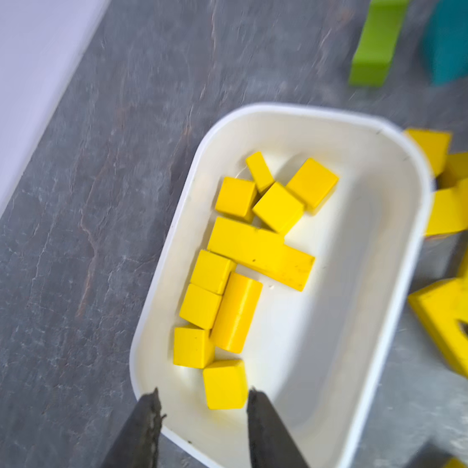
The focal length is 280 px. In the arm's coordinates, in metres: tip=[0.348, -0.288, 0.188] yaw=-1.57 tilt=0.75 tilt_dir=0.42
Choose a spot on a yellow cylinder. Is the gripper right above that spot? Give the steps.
Yellow cylinder: at (242, 291)
Spot straight below the gripper: (265, 347)
Error right in the picture ≈ -0.013 m
Error up in the picture ≈ 0.045 m
Picture right, in the arm's axes = (cos(yaw), sin(yaw)) = (cos(-1.57), sin(-1.57)) = (0.001, -1.000)
Picture up, in the arm's axes = (-sin(yaw), cos(yaw)) = (1.000, 0.001)
Move = error right * picture right + error up * picture up = -0.013 * (0.001, -1.000) + 0.045 * (1.000, 0.001) = (0.045, 0.013) m
New position = tip + move = (0.348, -0.288) + (0.045, 0.013) = (0.393, -0.275) m
Distance to move = sqrt(0.045^2 + 0.013^2) = 0.047 m
Lined up (within 0.02 m)? 0.047 >= 0.02, so no
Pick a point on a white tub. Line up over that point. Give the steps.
White tub: at (321, 331)
Spot straight below the gripper: (265, 347)
Error right in the picture ≈ 0.047 m
Error up in the picture ≈ 0.013 m
Picture right, in the arm's axes = (cos(yaw), sin(yaw)) = (cos(-1.57), sin(-1.57)) = (0.001, -1.000)
Picture up, in the arm's axes = (-sin(yaw), cos(yaw)) = (1.000, 0.001)
Move = error right * picture right + error up * picture up = 0.047 * (0.001, -1.000) + 0.013 * (1.000, 0.001) = (0.013, -0.047) m
New position = tip + move = (0.348, -0.288) + (0.013, -0.047) = (0.361, -0.335) m
Distance to move = sqrt(0.013^2 + (-0.047)^2) = 0.049 m
Lined up before the move (within 0.02 m)? 0.049 >= 0.02, so no
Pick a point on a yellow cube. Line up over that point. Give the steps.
Yellow cube: at (223, 375)
Spot straight below the gripper: (265, 347)
Error right in the picture ≈ -0.031 m
Error up in the picture ≈ -0.019 m
Picture right, in the arm's axes = (cos(yaw), sin(yaw)) = (cos(-1.57), sin(-1.57)) = (0.001, -1.000)
Picture up, in the arm's axes = (-sin(yaw), cos(yaw)) = (1.000, 0.001)
Move = error right * picture right + error up * picture up = -0.031 * (0.001, -1.000) + (-0.019) * (1.000, 0.001) = (-0.019, 0.031) m
New position = tip + move = (0.348, -0.288) + (-0.019, 0.031) = (0.329, -0.257) m
Distance to move = sqrt((-0.019)^2 + 0.031^2) = 0.036 m
Lined up before the move (within 0.02 m)? 0.036 >= 0.02, so no
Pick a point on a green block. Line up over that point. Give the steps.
Green block: at (371, 62)
Spot straight below the gripper: (265, 347)
Error right in the picture ≈ 0.099 m
Error up in the picture ≈ 0.216 m
Picture right, in the arm's axes = (cos(yaw), sin(yaw)) = (cos(-1.57), sin(-1.57)) = (0.001, -1.000)
Picture up, in the arm's axes = (-sin(yaw), cos(yaw)) = (1.000, 0.001)
Move = error right * picture right + error up * picture up = 0.099 * (0.001, -1.000) + 0.216 * (1.000, 0.001) = (0.216, -0.099) m
New position = tip + move = (0.348, -0.288) + (0.216, -0.099) = (0.564, -0.387) m
Distance to move = sqrt(0.216^2 + (-0.099)^2) = 0.238 m
Lined up before the move (within 0.02 m)? 0.238 >= 0.02, so no
